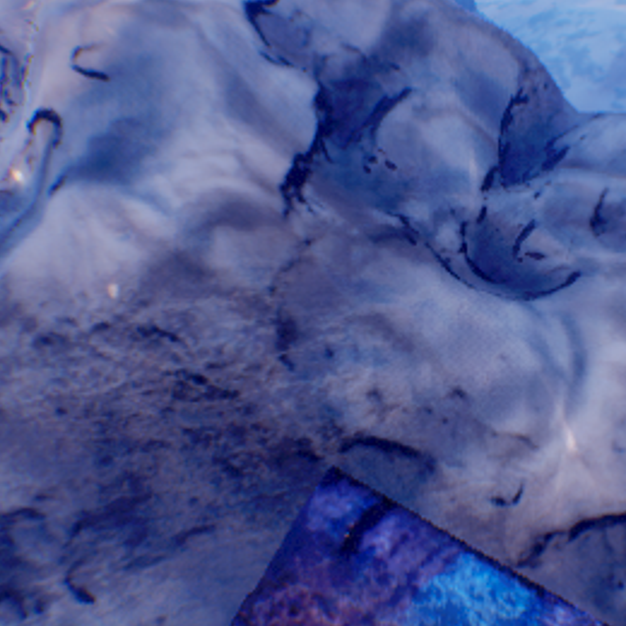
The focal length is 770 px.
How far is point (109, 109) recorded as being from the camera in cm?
382

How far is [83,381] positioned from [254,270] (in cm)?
89

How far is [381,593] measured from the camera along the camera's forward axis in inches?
94.9

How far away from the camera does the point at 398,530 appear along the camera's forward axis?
2.45m

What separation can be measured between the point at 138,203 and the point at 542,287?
1.97 m

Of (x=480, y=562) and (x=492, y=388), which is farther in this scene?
(x=492, y=388)

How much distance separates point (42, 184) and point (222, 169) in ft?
3.13

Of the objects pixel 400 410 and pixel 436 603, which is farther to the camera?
pixel 400 410

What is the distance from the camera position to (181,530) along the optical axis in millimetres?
4004

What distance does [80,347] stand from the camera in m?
3.62

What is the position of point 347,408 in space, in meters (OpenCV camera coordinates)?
(0.19, 0.42, 3.48)

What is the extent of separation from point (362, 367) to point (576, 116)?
272cm

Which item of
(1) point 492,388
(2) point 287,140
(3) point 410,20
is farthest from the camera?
(3) point 410,20

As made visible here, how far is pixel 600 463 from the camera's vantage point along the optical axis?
3.27 m

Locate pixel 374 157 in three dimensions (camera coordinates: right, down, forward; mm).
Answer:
(360, -830, 4113)

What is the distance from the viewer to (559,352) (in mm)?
3500

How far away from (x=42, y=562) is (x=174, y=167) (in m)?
1.88

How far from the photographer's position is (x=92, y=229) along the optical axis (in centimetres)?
360

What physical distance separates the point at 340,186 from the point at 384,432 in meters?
1.32

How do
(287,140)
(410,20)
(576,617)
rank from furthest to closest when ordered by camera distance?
(410,20) → (287,140) → (576,617)

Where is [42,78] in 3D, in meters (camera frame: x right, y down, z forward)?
(-1.23, -1.12, 3.99)

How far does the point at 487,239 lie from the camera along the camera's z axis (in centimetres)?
402

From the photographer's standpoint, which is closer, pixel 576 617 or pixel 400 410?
pixel 576 617
